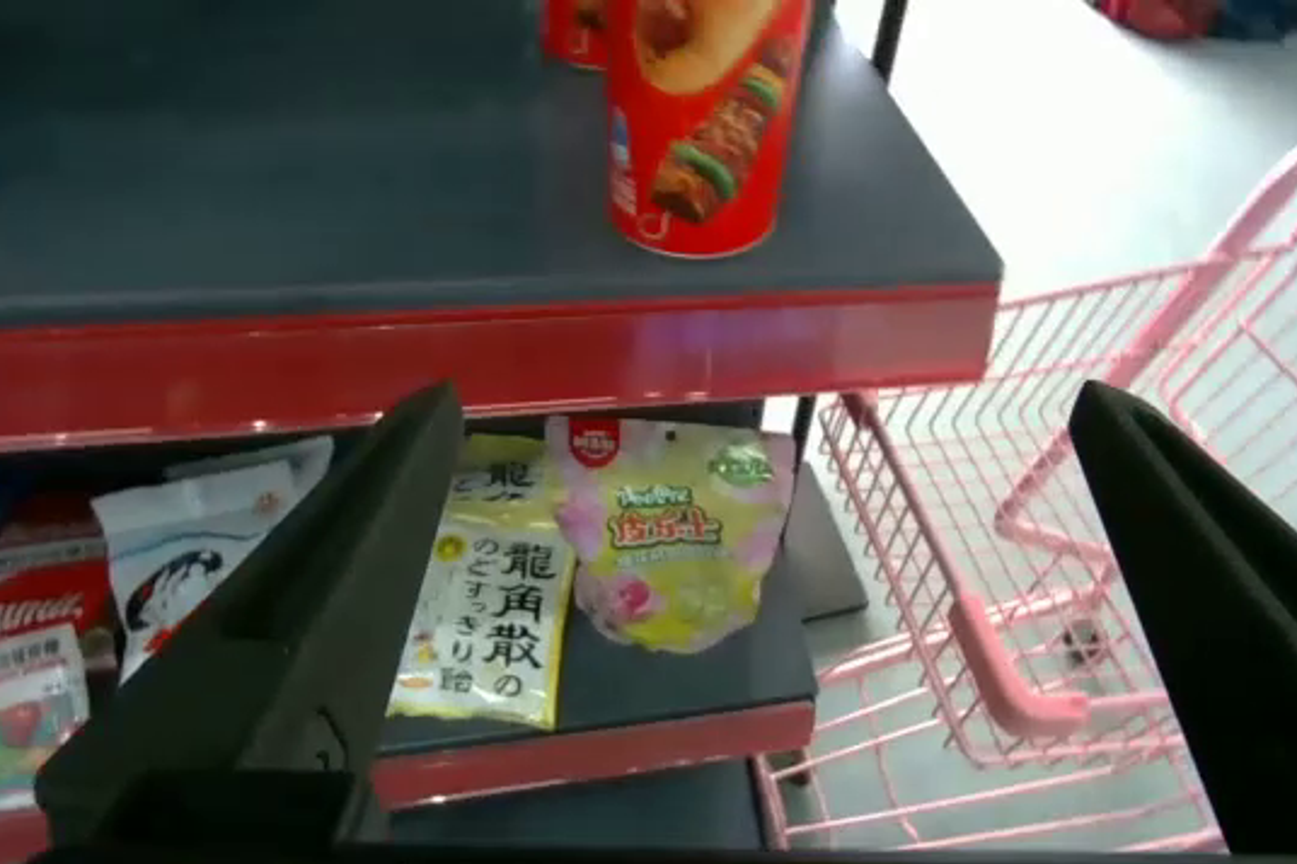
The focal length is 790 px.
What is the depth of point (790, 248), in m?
0.30
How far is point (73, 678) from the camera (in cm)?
56.1
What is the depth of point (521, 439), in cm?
75.1
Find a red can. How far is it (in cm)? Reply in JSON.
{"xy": [700, 52], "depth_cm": 23.9}
